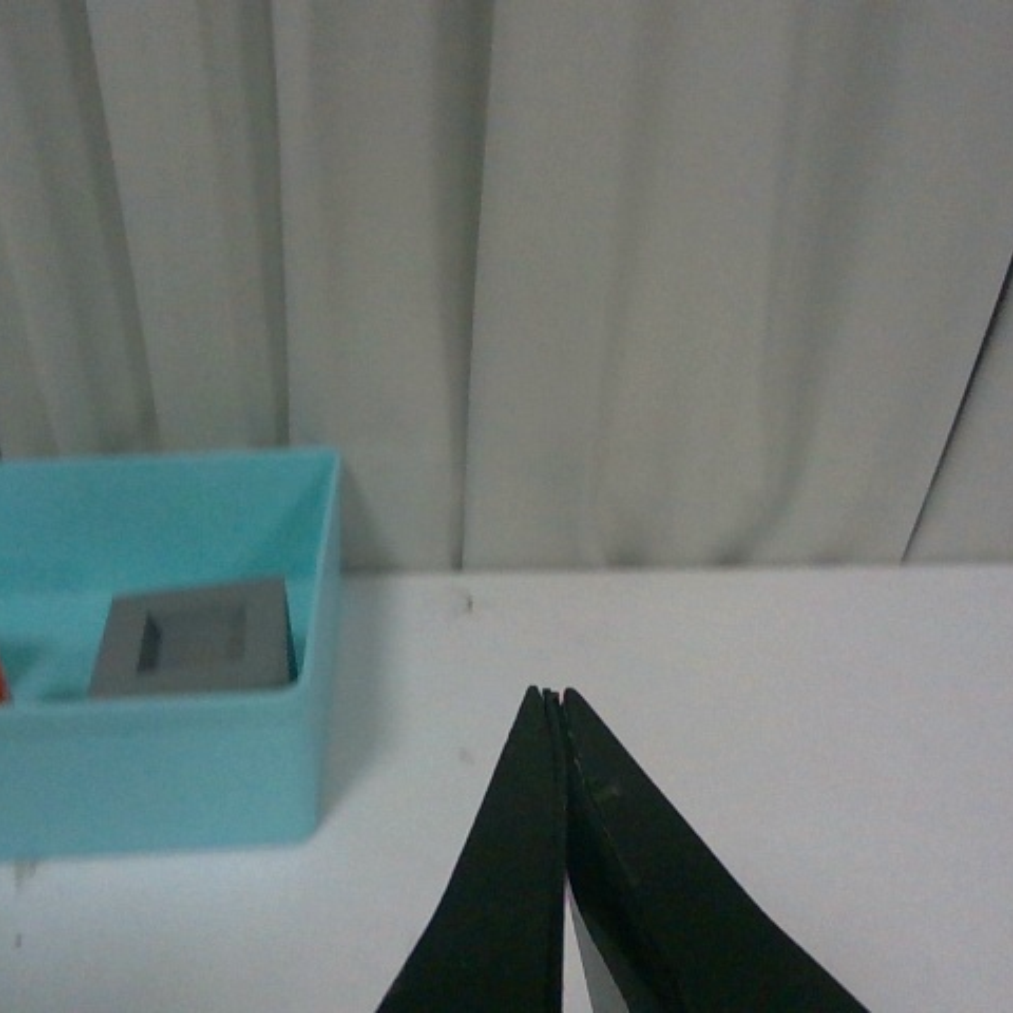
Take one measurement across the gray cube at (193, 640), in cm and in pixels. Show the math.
True size ≈ 8.9 cm
Edge pixels: (100, 650), (287, 631)
Size in the image = √((287 − 100)² + (650 − 631)²) = 188 px
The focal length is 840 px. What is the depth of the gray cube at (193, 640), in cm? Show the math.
Depth = focal length × true size ÷ size in the image = 840 × 8.9 ÷ 188 = 39.8 cm
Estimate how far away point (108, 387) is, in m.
0.526
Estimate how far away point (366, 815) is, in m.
0.417
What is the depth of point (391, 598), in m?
0.574
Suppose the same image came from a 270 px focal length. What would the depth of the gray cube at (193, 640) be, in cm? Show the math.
Depth = focal length × true size ÷ size in the image = 270 × 8.9 ÷ 188 = 12.8 cm
